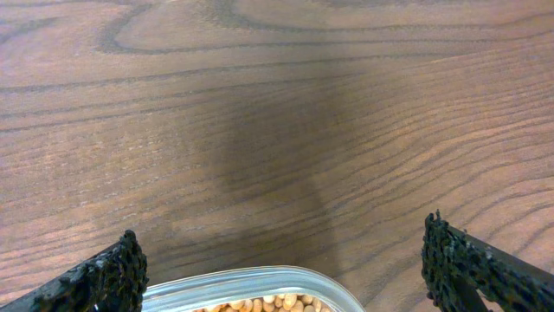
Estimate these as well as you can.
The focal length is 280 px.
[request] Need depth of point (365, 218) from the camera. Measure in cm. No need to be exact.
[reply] 20 cm
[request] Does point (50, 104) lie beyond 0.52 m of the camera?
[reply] no
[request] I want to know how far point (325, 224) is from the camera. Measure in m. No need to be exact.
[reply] 0.20 m
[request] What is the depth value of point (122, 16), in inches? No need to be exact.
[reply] 9 in
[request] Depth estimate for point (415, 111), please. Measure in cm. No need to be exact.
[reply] 23 cm
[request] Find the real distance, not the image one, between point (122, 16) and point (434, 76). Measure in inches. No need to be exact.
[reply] 11 in
